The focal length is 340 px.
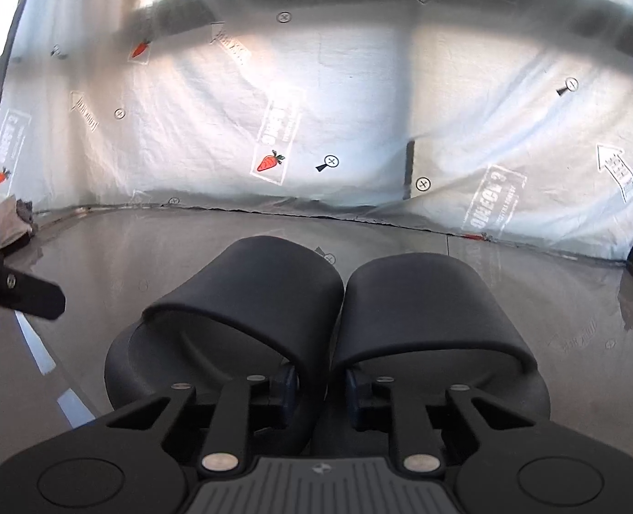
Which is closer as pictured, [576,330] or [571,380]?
[571,380]

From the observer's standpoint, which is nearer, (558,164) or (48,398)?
(48,398)

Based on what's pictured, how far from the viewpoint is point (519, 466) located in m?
0.047

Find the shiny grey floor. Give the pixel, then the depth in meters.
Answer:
(550,307), 0.346 meters

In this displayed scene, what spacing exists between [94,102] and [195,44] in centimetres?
33.0

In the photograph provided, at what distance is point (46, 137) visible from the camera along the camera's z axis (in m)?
0.669

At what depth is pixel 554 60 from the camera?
0.438 meters

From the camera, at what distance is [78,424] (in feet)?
0.602

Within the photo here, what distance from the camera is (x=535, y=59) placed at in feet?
1.484

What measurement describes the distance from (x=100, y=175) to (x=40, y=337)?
2.254ft

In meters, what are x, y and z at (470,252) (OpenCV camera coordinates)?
(0.248, -0.011, 0.514)

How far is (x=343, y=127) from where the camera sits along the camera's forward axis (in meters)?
0.631

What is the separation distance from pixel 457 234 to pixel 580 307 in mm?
278

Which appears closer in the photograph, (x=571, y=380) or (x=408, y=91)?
(x=571, y=380)

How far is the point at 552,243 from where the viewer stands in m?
0.537

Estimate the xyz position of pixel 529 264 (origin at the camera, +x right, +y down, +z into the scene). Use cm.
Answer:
(34.0, 0.6, 47.4)

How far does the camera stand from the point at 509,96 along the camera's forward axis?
50.3 centimetres

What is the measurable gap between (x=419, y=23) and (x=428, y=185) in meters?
0.320
